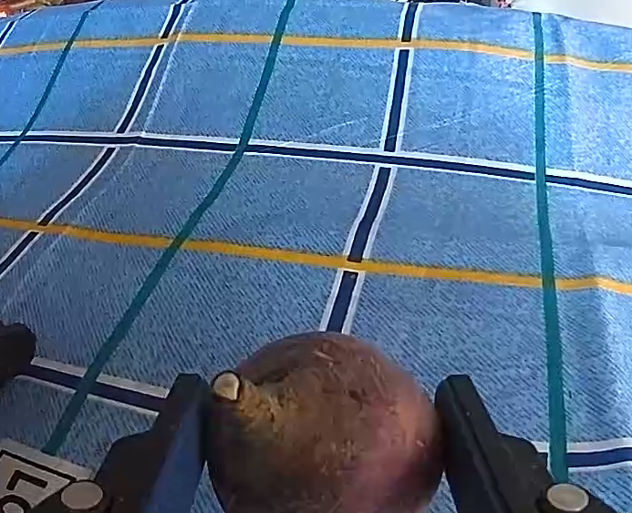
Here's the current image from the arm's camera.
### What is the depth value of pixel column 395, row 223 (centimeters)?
Pixel column 395, row 223 sits 24.3 cm from the camera.

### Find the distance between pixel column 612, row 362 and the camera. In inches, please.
From where the picture was taken, pixel column 612, row 362 is about 6.8 in away.

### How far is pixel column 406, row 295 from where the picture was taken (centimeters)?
Looking through the camera, pixel column 406, row 295 is about 20.9 cm away.

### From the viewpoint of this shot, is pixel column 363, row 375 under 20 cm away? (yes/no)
yes

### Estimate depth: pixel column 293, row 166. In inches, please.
In this image, the depth of pixel column 293, row 166 is roughly 11.0 in.

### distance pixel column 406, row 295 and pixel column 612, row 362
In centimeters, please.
Measured point to point, pixel column 406, row 295 and pixel column 612, row 362 are 8.1 cm apart.

